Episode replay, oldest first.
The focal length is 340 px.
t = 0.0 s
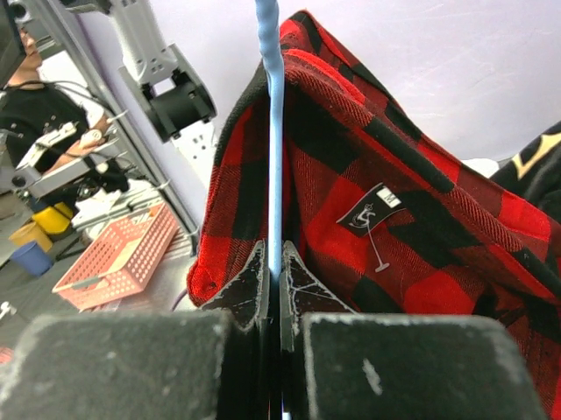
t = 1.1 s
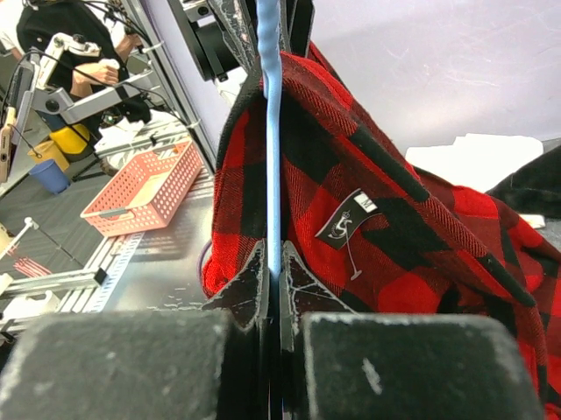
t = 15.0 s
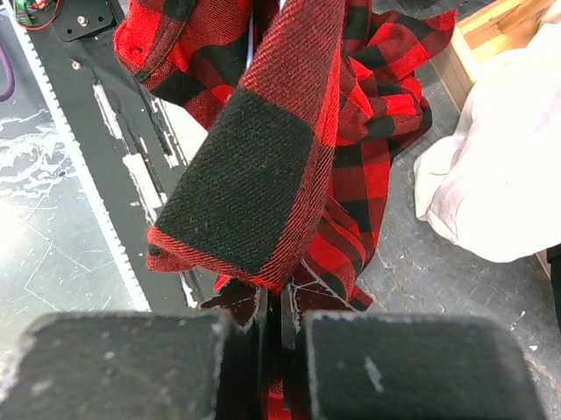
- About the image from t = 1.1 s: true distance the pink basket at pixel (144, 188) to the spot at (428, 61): 784 millimetres
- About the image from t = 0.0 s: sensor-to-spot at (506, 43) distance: 641 millimetres
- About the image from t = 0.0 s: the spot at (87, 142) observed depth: 727 millimetres
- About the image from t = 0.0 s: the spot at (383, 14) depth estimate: 619 millimetres
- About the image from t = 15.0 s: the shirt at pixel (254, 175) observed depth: 86 millimetres
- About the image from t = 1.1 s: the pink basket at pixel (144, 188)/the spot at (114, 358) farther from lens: The pink basket at pixel (144, 188)
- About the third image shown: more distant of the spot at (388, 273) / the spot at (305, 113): The spot at (388, 273)
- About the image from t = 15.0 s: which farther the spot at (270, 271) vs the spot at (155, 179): The spot at (155, 179)
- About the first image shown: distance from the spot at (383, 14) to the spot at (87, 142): 648 millimetres
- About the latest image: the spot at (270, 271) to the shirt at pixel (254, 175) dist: 27 millimetres
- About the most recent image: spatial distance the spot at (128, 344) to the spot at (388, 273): 435 millimetres
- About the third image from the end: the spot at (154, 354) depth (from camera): 32 millimetres
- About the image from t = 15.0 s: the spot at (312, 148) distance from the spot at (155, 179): 371 millimetres
